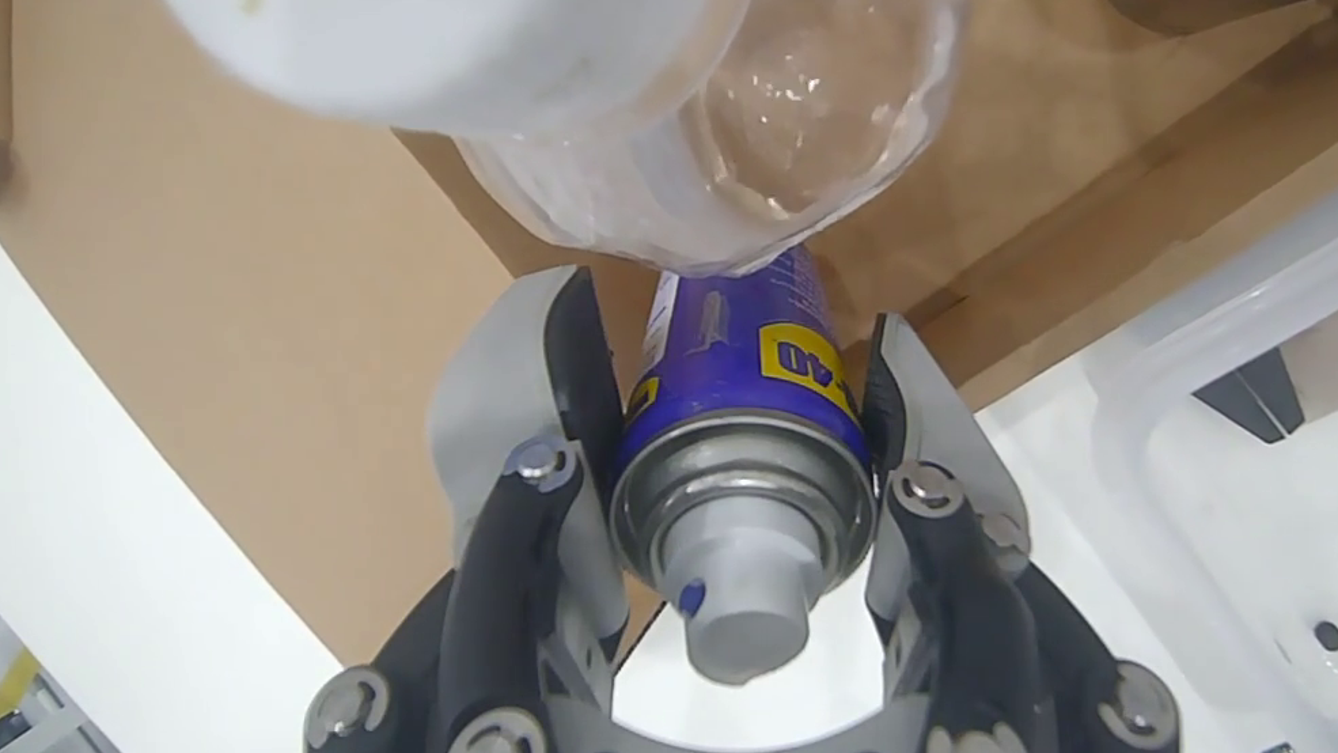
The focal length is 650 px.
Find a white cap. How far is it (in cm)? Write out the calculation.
Pixel: (746, 578)
Opposite edges: (712, 500), (782, 664)
Span in pixels = sqrt((782 - 712)**2 + (664 - 500)**2) = 178 px
True span ~ 2.5 cm
Distance = focal length * true span / span in pixels = 650 * 2.5 / 178 = 9.1 cm
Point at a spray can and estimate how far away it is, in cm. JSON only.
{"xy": [740, 503], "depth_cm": 10.0}
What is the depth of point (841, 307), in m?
0.216
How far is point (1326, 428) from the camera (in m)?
0.192
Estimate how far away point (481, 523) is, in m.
0.088
